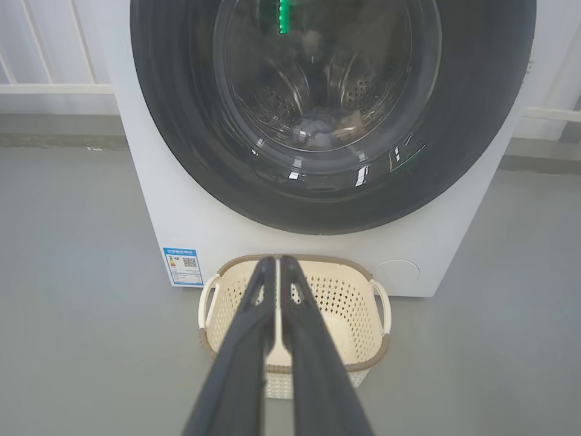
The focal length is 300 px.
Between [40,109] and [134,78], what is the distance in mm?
1127

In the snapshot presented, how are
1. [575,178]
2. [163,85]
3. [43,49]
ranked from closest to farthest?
[163,85], [43,49], [575,178]

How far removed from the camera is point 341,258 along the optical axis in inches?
22.10

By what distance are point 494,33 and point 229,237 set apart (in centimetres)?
47.7

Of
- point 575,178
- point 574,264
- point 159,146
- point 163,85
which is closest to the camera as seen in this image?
point 163,85

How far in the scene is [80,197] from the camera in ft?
2.88

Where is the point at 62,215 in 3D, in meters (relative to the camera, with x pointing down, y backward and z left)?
(-0.005, -0.812, 0.641)

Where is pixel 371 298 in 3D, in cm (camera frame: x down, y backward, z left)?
(13.8, -50.9, -13.8)

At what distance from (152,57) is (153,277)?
494 mm

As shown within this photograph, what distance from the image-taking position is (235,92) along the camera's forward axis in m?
0.42

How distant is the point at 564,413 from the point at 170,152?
754 mm

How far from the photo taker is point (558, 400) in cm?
47.9

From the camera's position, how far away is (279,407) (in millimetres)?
460

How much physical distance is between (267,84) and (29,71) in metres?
1.13

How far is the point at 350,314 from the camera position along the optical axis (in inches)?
23.15

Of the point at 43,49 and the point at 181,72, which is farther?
the point at 43,49

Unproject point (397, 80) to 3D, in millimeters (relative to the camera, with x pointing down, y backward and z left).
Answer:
(-190, -403, -148)

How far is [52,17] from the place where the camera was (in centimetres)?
89.2

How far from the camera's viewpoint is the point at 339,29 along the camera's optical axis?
15.12 inches

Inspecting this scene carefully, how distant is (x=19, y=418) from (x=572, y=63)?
6.518ft

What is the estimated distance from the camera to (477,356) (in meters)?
0.55

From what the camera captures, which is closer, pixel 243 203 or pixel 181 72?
pixel 181 72

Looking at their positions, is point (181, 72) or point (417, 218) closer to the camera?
point (181, 72)
